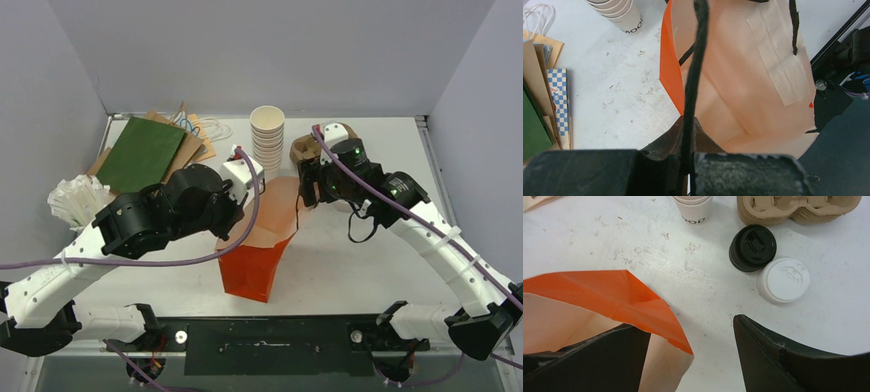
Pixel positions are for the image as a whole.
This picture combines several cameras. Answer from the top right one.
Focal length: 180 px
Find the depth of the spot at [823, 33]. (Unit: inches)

18.7 inches

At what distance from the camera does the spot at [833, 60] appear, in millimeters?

444 millimeters

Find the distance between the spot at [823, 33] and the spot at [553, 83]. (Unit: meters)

0.728 meters

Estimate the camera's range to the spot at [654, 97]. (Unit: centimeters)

47.5 centimeters

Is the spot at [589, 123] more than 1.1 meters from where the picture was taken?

nope

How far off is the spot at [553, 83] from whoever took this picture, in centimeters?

45.4 centimeters

